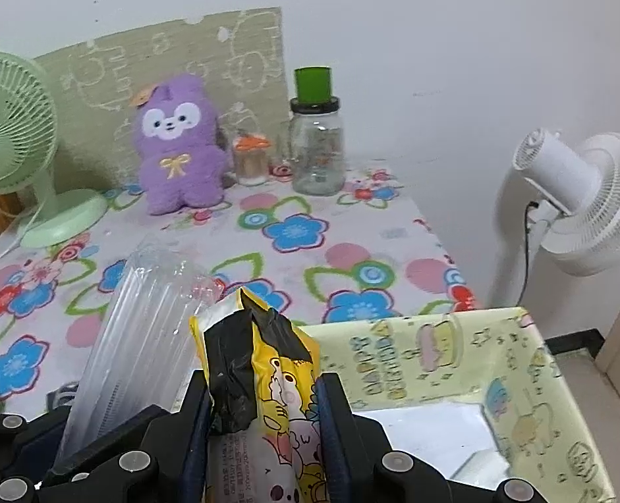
proximity winner the pale yellow fabric basket @ (x=558, y=405) vs the yellow cartoon-printed packet @ (x=261, y=411):
yellow cartoon-printed packet
the point at (x=21, y=179) distance from lens (centimetres):
46.5
the pale yellow fabric basket @ (x=558, y=405)–the point at (x=602, y=345) distance (centimetres):
132.2
which nearer the point at (x=602, y=345) vs the point at (x=269, y=279):
point at (x=269, y=279)
the point at (x=267, y=187) z-depth (centimetres):
64.7
depth gap the point at (x=173, y=167) vs the point at (x=395, y=461) (centimetres):
48.8
